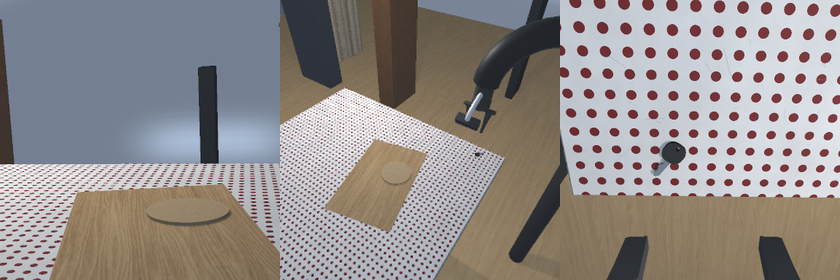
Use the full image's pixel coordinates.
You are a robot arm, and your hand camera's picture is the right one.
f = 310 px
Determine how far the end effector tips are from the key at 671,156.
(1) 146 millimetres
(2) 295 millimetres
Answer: 1
